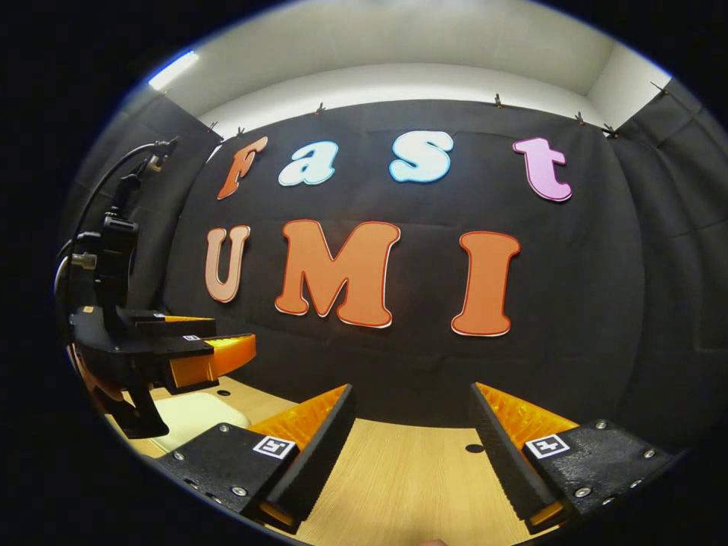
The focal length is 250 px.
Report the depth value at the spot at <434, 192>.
58.7 centimeters
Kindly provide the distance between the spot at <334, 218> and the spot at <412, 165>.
28.4 centimeters
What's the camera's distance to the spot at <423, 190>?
59.8 centimeters
